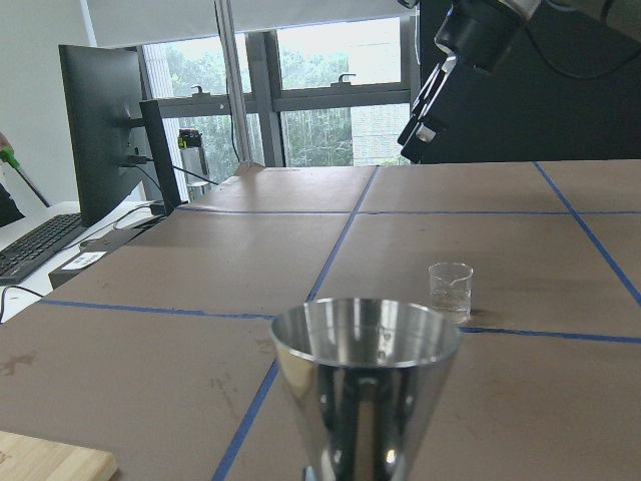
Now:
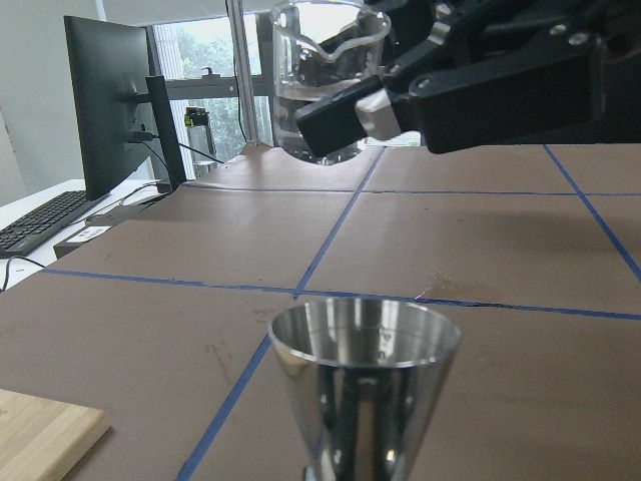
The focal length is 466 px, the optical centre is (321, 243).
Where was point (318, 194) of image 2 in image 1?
[315, 216]
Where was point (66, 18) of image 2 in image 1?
[61, 47]
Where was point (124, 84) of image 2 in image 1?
[118, 109]
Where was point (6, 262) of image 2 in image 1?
[3, 290]
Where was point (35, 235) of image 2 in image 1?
[28, 262]
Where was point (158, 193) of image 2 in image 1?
[152, 215]
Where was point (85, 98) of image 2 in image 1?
[80, 126]
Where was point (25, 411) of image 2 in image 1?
[30, 455]
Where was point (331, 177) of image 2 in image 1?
[326, 198]
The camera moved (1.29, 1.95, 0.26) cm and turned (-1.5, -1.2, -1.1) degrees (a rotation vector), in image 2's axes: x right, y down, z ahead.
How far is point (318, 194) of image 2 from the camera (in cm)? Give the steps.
In image 1: (315, 216)
Lens distortion: small
Corrected for the turn = (315, 216) rotated by (1.5, 1.2, 1.1) degrees = (325, 204)
Shift in y = 204 - 194 = 10 px
Pixels from centre = 204 - 243 = -39 px
Depth = (focal length × move down - pixels from centre × move ahead) / shift = (466 × 1.95 - (-39) × 0.26) / 10 = (908.7 - (-10.14)) / 10 = 918.84 / 10 = 91.9 cm
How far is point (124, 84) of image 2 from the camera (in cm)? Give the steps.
In image 1: (118, 109)
Lens distortion: small
Corrected for the turn = (118, 109) rotated by (1.5, 1.2, 1.1) degrees = (131, 93)
Shift in y = 93 - 84 = 9 px, too small to triangulate
Estimated depth ≈ 100.5 cm
